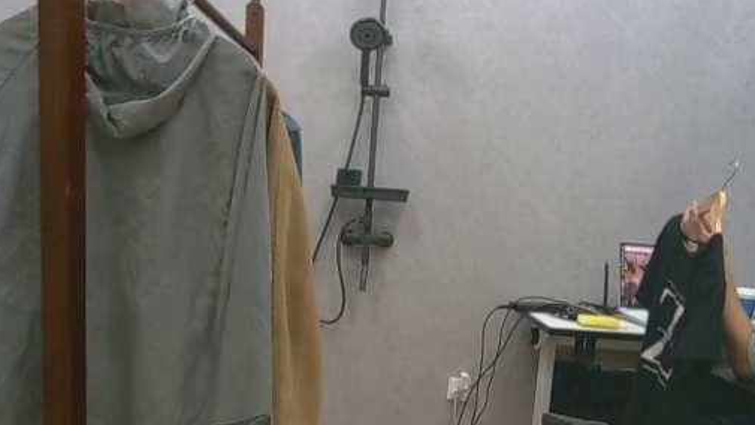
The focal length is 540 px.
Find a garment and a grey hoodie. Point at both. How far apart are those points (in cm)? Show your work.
Garment: at (682, 286), depth ~ 116.0 cm
Grey hoodie: at (177, 199), depth ~ 71.7 cm
Gap across the image ~ 94.2 cm
Depth gap = 116.0 - 71.7 = 44.3 cm
Distance = sqrt(gap across the image**2 + depth gap**2) = sqrt(94.2**2 + 44.3**2) = 104.1 cm
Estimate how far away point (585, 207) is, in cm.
196.1
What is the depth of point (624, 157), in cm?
194.3
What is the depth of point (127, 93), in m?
0.690
